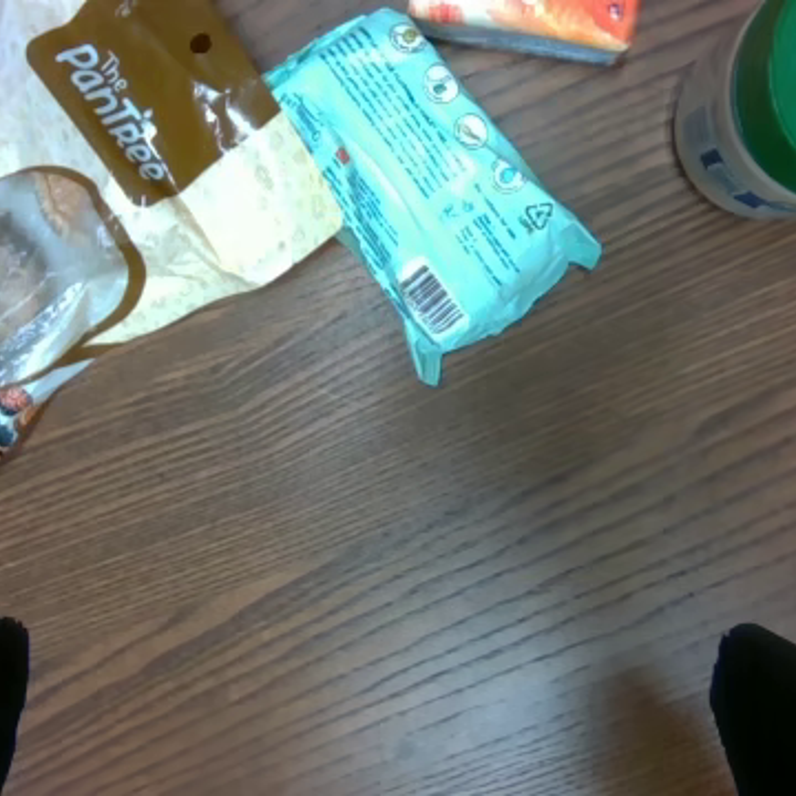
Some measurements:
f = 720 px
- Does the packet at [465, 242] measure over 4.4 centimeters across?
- Yes
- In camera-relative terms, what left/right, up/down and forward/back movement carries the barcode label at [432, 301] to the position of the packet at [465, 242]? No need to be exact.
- Right 1 centimeter, then up 2 centimeters, then back 1 centimeter
